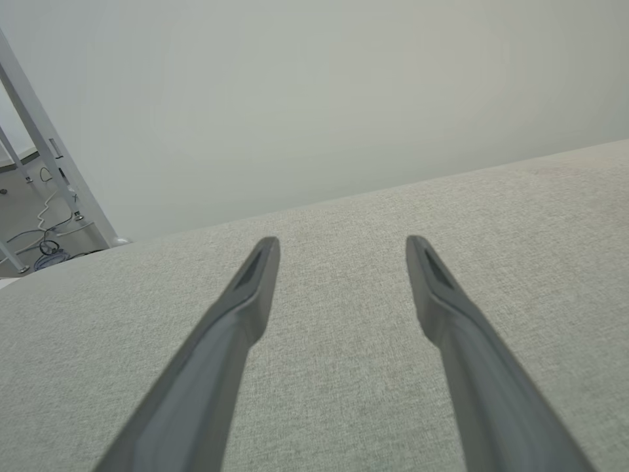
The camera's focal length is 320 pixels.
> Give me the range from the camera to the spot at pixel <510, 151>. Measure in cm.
62.2 cm
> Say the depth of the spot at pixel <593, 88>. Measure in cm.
56.2 cm
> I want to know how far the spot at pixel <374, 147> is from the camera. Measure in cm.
59.8 cm
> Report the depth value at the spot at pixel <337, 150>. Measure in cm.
59.7 cm
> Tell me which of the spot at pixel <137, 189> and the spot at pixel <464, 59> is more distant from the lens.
the spot at pixel <137, 189>
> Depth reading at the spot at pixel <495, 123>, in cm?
58.7 cm
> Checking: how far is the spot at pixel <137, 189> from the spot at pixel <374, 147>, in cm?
45.8 cm
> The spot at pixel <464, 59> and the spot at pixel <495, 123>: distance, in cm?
14.2 cm
